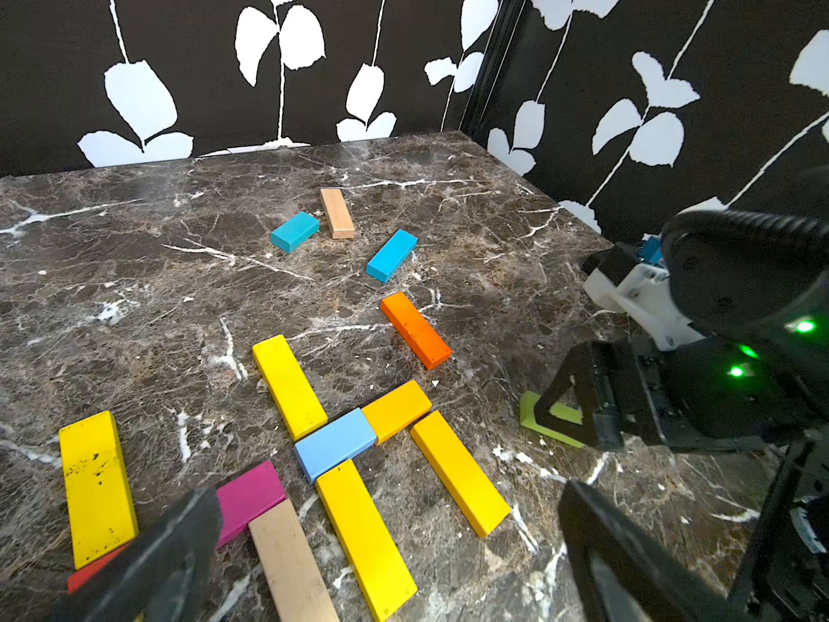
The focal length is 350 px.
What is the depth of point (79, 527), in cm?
21.3
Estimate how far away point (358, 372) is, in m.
0.342
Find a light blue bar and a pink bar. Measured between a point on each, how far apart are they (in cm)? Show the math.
Light blue bar: pixel (339, 440), depth ≈ 28.0 cm
Pink bar: pixel (252, 492), depth ≈ 24.4 cm
Difference across the image ≈ 5.9 cm
Depth difference = 28.0 - 24.4 = 3.6 cm
Distance = √(difference across the image² + depth difference²) = √(5.9² + 3.6²) = 6.9 cm
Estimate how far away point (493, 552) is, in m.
0.265
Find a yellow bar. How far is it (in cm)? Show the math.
Pixel: (384, 579)
Opposite edges: (344, 550), (387, 529)
Apparent size = √((387 - 344)² + (550 - 529)²) = 48 px
Actual size ≈ 3.1 cm
Depth = focal length × actual size / apparent size = 350 × 3.1 / 48 = 22.6 cm
